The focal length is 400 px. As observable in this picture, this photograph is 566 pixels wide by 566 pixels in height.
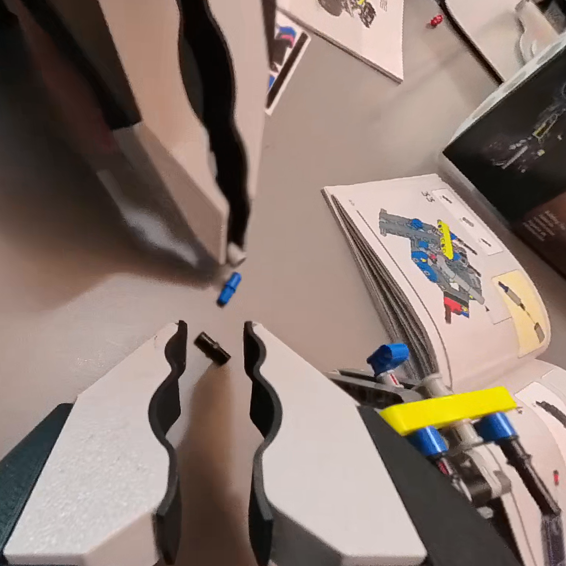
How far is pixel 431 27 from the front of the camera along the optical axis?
1.297ft

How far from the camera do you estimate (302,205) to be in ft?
0.756

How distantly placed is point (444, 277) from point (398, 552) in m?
0.193

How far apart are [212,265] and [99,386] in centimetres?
10.0

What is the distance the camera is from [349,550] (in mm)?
59

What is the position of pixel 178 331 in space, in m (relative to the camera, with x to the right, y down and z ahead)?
(-0.033, 0.015, 0.120)

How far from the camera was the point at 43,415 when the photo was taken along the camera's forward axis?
120 mm

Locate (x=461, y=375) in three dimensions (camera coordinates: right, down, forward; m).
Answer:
(0.087, 0.049, 0.216)

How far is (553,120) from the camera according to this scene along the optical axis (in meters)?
0.281

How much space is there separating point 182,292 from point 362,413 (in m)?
0.102

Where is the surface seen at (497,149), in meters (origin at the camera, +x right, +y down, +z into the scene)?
(0.129, -0.078, 0.302)

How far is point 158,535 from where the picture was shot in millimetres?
61

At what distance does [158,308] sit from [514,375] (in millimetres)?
211

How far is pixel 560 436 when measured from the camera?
0.745 feet

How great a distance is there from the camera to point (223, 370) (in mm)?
163

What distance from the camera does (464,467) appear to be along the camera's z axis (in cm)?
13.3
